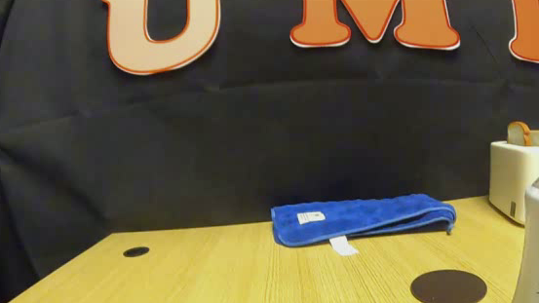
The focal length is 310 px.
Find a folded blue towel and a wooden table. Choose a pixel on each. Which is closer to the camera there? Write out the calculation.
Folded blue towel: at (364, 216), depth: about 60.1 cm
Wooden table: at (189, 295), depth: about 39.9 cm
Comparison: 39.9 < 60.1
Answer: wooden table
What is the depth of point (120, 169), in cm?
62.8
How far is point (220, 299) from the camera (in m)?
0.39
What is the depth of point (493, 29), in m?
0.52
